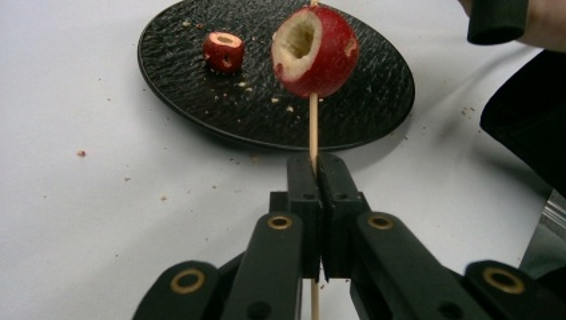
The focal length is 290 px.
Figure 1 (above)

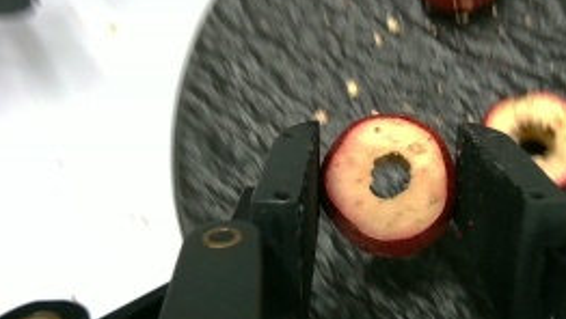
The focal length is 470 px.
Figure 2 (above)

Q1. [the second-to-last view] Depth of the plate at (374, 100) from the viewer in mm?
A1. 214mm

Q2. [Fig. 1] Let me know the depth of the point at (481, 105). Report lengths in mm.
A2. 260mm

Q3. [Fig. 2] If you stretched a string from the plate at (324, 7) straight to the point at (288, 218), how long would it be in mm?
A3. 114mm

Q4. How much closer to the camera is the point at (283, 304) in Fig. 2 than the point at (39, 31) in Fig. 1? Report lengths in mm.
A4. 151mm

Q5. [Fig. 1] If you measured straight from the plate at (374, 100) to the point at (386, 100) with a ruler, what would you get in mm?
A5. 8mm

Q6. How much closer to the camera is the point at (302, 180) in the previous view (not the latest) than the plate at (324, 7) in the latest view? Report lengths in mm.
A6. 77mm

